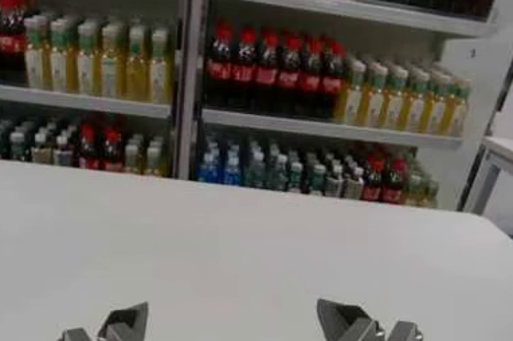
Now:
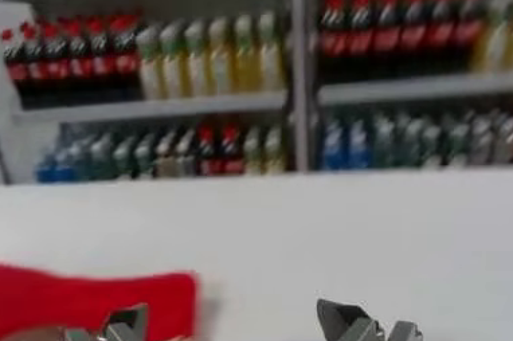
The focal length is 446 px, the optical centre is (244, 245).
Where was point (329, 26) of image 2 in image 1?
[219, 53]
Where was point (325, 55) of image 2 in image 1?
[212, 79]
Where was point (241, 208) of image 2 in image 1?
[97, 198]
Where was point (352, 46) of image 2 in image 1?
[237, 76]
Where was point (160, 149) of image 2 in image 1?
[38, 138]
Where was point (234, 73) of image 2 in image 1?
[123, 78]
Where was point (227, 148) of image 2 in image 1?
[108, 149]
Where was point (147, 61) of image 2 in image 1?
[33, 47]
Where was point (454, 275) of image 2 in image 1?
[262, 271]
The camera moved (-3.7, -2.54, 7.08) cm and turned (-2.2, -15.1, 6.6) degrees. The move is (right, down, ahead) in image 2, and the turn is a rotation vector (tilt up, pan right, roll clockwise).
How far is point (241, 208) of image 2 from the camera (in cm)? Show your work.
Same point in image 1: (97, 198)
Lens distortion: small
Corrected for the turn = (97, 198) rotated by (2.2, 15.1, -6.6) degrees = (214, 193)
Shift in x = 214 - 241 = -27 px
Pixels from centre = 214 - 244 = -30 px
Depth = (focal length * move right - pixels from centre * move ahead) / shift = (446 * (-3.7) - (-30) * 7.08) / (-27) = (-1650.2 - (-212.4)) / (-27) = -1437.8 / (-27) = 53.3 cm
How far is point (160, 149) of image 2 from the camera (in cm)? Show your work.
Same point in image 1: (38, 138)
Lens distortion: small
Corrected for the turn = (38, 138) rotated by (2.2, 15.1, -6.6) degrees = (156, 146)
Shift in x = 156 - 160 = -4 px, too small to triangulate
Depth by eye ≈ 146.2 cm
